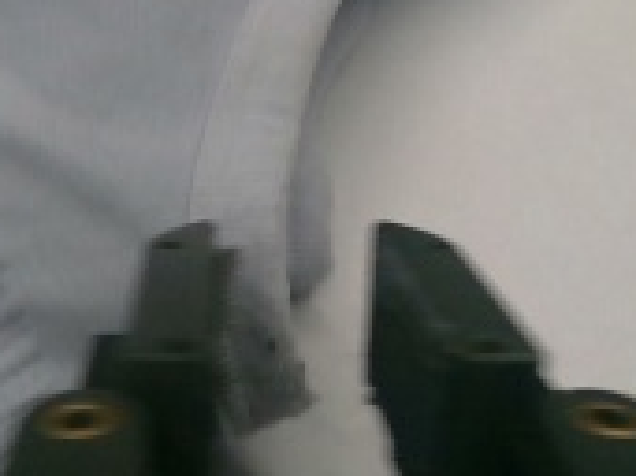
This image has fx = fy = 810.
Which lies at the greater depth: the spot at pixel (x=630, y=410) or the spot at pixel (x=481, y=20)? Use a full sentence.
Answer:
Of the spot at pixel (x=630, y=410) and the spot at pixel (x=481, y=20), the more remote from the camera is the spot at pixel (x=481, y=20).
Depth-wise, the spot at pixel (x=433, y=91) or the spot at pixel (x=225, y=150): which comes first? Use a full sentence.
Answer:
In the depth comparison of the spot at pixel (x=433, y=91) and the spot at pixel (x=225, y=150), the closer one is the spot at pixel (x=225, y=150).
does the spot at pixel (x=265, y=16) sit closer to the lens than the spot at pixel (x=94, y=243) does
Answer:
No
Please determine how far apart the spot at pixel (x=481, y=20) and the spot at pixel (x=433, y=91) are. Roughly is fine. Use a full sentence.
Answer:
The distance separating the spot at pixel (x=481, y=20) and the spot at pixel (x=433, y=91) is roughly 3 cm.
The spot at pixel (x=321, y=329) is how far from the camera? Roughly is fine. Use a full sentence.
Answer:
The camera is separated from the spot at pixel (x=321, y=329) by 14 cm.
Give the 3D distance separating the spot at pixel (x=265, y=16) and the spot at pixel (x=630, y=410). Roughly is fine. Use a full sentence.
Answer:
A string stretched from the spot at pixel (x=265, y=16) to the spot at pixel (x=630, y=410) would measure 8 cm.
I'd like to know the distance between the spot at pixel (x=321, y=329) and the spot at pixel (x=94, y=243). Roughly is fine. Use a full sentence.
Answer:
A straight line from the spot at pixel (x=321, y=329) to the spot at pixel (x=94, y=243) would be 6 cm long.
